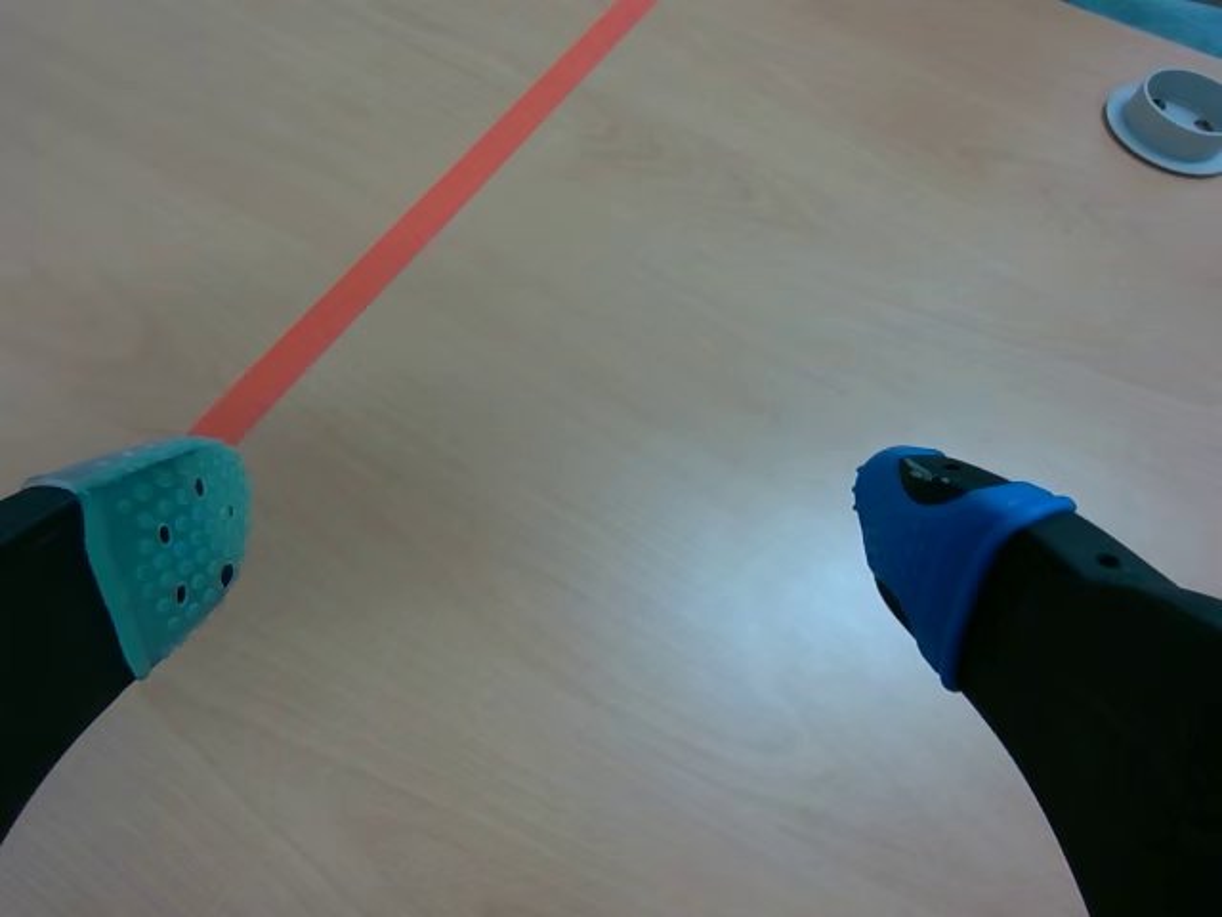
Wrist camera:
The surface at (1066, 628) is 20.8 cm above the tabletop.
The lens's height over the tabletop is 28.2 cm.
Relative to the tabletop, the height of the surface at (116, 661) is 18.2 cm.
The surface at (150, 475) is 19.2 cm above the tabletop.
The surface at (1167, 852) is 20.9 cm above the tabletop.
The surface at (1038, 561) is 20.8 cm above the tabletop.
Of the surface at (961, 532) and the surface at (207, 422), the surface at (207, 422) is lower.
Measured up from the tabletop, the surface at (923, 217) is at 0.0 cm.
